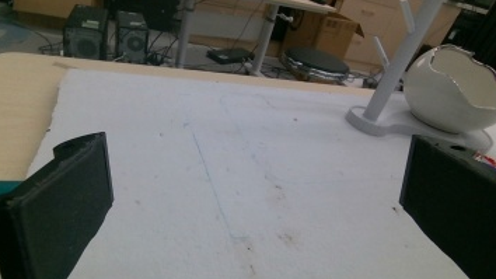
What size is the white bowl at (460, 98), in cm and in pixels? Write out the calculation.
True size ≈ 12.6 cm
Edge pixels: (419, 58), (487, 125)
Size in pixels = √((487 − 419)² + (125 − 58)²) = 95 px
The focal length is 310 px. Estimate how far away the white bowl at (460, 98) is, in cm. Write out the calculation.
Depth = focal length × true size / size in pixels = 310 × 12.6 / 95 = 41.1 cm
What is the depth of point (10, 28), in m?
2.016
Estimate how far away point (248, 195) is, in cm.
25.4
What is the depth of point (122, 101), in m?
0.333
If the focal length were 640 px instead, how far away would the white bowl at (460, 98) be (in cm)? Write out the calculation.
Depth = focal length × true size / size in pixels = 640 × 12.6 / 95 = 84.9 cm
